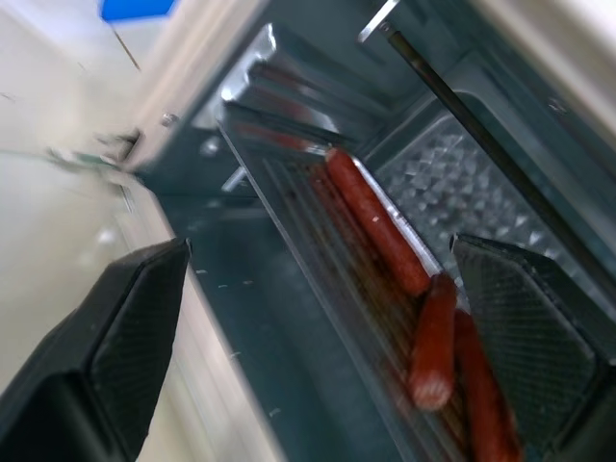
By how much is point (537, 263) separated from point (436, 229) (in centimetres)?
33.9

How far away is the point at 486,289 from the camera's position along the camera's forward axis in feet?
0.284

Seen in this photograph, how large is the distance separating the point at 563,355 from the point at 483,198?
1.149 ft

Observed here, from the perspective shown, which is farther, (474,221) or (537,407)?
(474,221)

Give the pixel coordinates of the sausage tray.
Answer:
(337, 241)

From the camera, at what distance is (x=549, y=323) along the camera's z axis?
0.213 ft

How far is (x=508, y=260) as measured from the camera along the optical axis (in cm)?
7.7

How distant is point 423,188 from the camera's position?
1.344 ft

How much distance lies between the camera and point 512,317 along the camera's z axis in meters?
0.075

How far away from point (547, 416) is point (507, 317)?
18mm

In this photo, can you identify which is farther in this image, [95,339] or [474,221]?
[474,221]

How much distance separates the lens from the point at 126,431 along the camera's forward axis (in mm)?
66

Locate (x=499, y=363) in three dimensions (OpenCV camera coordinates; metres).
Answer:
(0.043, 0.029, 0.082)

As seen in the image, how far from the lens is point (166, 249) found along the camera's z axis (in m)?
0.087

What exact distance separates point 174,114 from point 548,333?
7.74 inches

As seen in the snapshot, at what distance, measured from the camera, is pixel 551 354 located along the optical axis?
0.212 ft

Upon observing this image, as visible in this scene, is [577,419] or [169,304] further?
[169,304]

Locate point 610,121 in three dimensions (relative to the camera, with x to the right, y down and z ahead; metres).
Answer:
(0.073, -0.026, 0.089)
